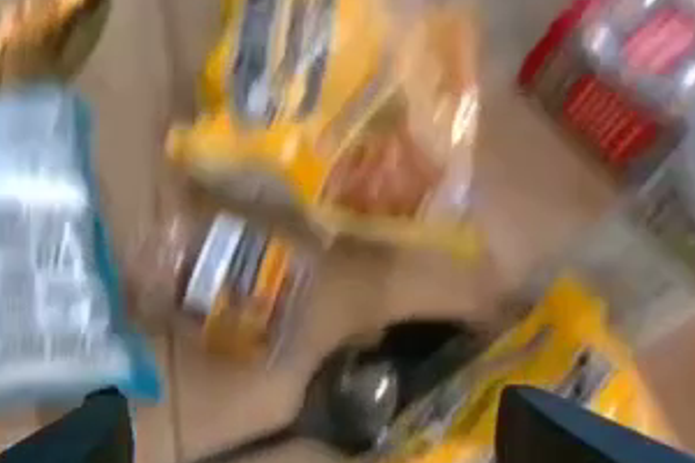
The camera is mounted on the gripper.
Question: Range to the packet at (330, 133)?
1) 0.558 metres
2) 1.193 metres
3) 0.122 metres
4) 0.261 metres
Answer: 4)

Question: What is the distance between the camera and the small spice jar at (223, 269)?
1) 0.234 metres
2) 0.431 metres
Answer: 1)

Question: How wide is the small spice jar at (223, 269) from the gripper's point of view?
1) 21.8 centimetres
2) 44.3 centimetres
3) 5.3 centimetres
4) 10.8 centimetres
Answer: 3)

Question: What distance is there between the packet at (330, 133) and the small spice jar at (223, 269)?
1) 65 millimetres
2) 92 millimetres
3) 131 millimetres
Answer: 1)

